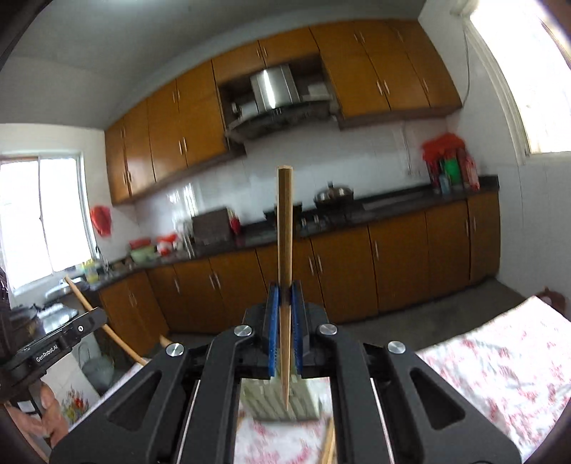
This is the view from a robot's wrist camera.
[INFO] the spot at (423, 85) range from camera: 1.217 meters
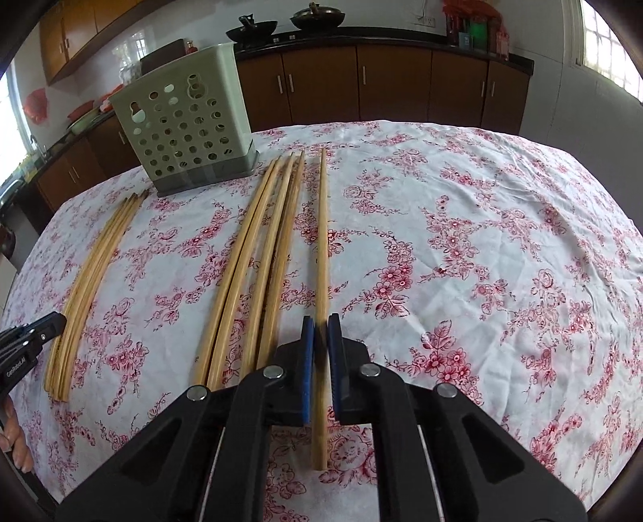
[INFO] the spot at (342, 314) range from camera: 0.135 meters
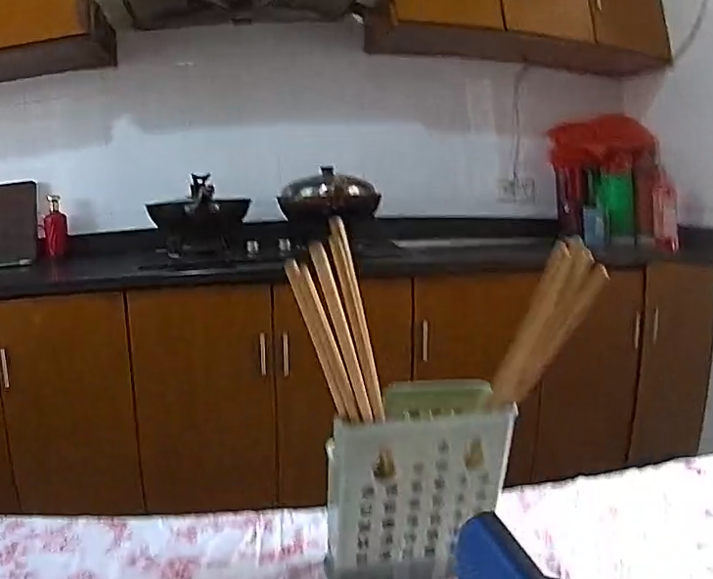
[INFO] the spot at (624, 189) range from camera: 2.095 meters
